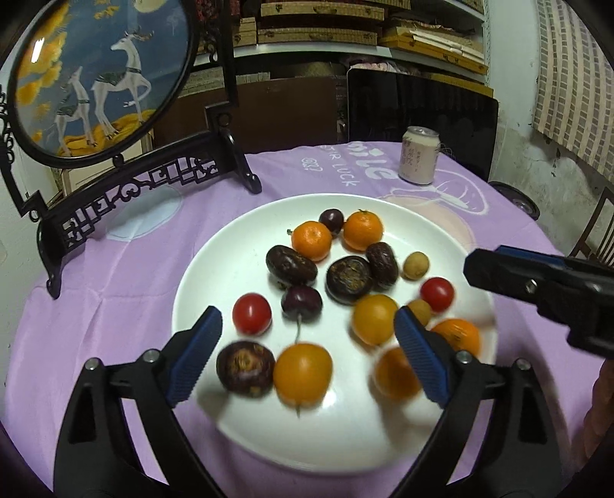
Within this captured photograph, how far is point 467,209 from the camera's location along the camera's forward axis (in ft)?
0.97

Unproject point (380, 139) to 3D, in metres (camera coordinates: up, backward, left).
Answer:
(0.461, -0.945, -0.329)

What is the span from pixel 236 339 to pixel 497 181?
166.3 cm

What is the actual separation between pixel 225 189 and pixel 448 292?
34.1 cm

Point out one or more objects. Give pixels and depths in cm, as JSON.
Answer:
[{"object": "black carved stand", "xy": [224, 152], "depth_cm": 34.9}, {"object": "white plate", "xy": [238, 238], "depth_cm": 22.6}, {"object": "pink drink can", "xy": [418, 155], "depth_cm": 32.7}]

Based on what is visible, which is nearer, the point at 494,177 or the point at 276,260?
the point at 276,260

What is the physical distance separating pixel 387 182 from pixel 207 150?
0.30 metres

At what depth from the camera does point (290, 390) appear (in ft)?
0.38

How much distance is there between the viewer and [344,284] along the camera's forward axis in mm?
180

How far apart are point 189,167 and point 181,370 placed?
0.34 metres

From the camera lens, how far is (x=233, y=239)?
0.22m

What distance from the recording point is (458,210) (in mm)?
294

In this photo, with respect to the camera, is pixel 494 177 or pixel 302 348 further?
pixel 494 177

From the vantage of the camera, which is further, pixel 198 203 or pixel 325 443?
pixel 198 203

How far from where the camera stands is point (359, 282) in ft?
0.59

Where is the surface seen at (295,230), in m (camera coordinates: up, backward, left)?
(0.011, -0.218, 0.011)

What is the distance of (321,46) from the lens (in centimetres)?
75.0

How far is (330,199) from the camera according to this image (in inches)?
10.30
